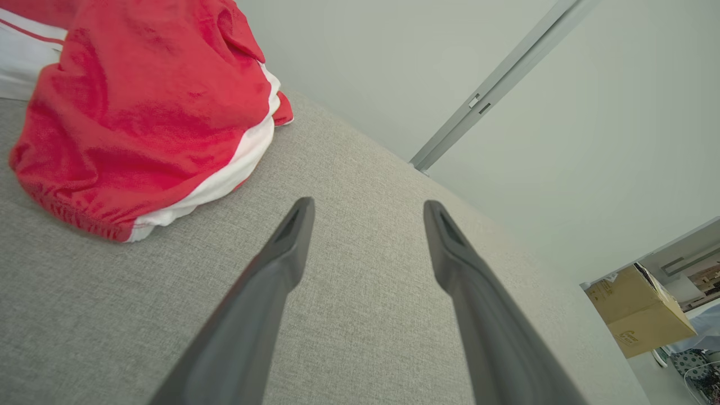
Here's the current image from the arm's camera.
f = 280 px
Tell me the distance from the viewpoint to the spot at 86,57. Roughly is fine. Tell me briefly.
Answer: I'd estimate 0.14 m.
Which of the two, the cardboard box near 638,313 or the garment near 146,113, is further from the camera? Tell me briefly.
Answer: The cardboard box is the farther one.
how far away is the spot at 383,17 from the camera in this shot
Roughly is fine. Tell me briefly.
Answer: It's roughly 0.51 m from the lens.
